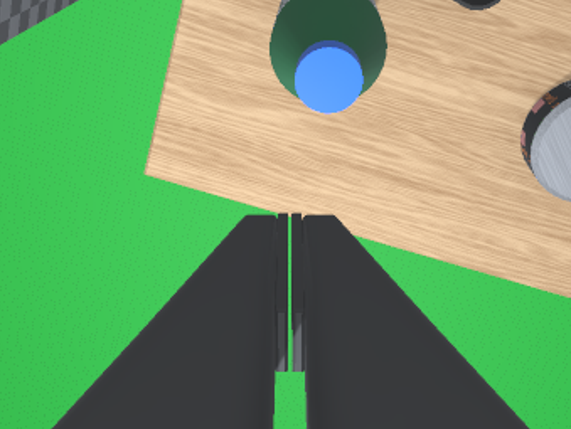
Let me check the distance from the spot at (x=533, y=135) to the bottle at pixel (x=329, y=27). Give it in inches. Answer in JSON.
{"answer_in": 8}
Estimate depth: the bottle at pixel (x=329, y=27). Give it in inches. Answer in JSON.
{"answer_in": 12}
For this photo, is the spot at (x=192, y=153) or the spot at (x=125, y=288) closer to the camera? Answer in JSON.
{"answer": "spot at (x=192, y=153)"}
